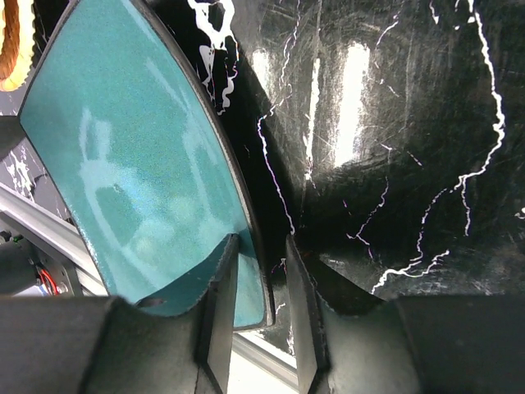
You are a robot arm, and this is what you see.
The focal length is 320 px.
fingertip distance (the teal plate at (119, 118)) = 100 millimeters
